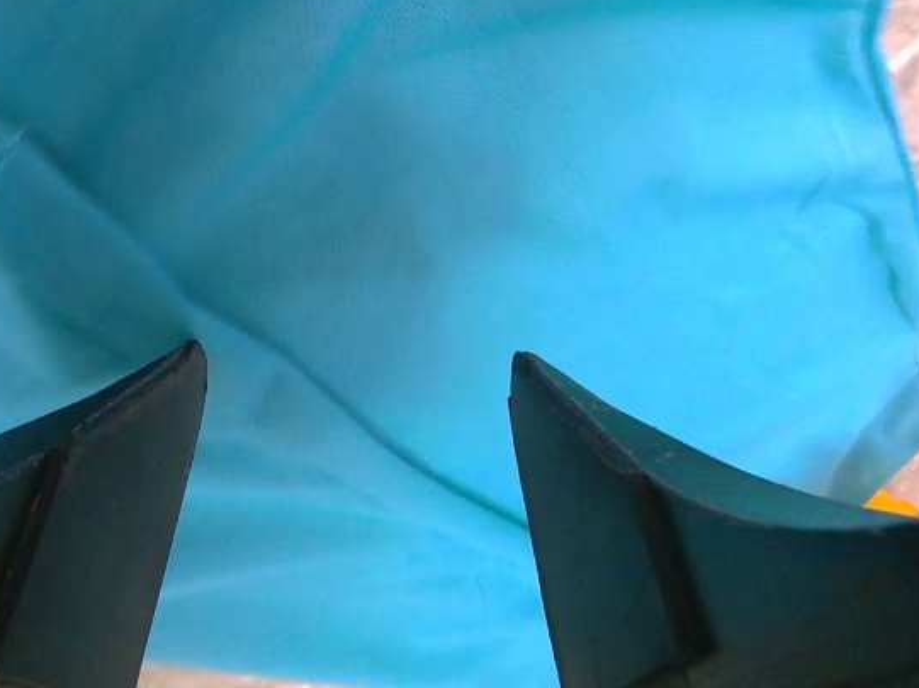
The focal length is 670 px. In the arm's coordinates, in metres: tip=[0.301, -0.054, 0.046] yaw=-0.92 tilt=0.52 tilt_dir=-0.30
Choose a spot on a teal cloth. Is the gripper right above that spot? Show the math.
Teal cloth: at (377, 135)
Spot straight below the gripper: (308, 290)
Offset right in the picture ≈ 0.020 m
Offset up in the picture ≈ 0.040 m
Picture right, in the arm's axes = (cos(yaw), sin(yaw)) = (cos(-0.92), sin(-0.92)) = (0.606, -0.796)
Picture up, in the arm's axes = (-sin(yaw), cos(yaw)) = (0.796, 0.606)
Move = offset right * picture right + offset up * picture up = 0.020 * (0.606, -0.796) + 0.040 * (0.796, 0.606) = (0.044, 0.008) m
New position = tip + move = (0.301, -0.054) + (0.044, 0.008) = (0.345, -0.046) m
Length of the move = sqrt(0.044^2 + 0.008^2) = 0.045 m
Lined up (within 0.02 m)? 0.045 >= 0.02, so no
